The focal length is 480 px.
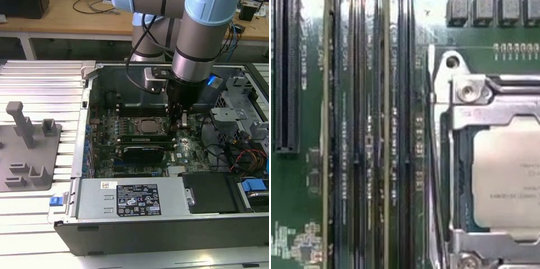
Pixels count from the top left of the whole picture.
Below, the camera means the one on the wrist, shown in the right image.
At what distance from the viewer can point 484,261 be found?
196 millimetres

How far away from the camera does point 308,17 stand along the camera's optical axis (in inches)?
7.72

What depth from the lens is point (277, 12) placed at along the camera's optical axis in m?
0.19

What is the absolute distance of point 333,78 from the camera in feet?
0.64

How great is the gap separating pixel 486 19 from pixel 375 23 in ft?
0.15

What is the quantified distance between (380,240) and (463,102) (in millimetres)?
65

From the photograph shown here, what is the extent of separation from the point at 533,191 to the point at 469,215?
0.03m

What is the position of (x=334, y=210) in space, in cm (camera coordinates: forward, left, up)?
(19.4, 2.9, -3.1)

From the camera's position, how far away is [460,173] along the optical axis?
19.6 cm

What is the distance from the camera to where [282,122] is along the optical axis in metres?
0.19

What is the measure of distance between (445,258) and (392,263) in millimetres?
22

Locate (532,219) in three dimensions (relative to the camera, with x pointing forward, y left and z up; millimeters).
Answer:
(196, -50, -34)

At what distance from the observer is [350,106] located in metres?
0.20

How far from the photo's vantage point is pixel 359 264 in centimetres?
19.4
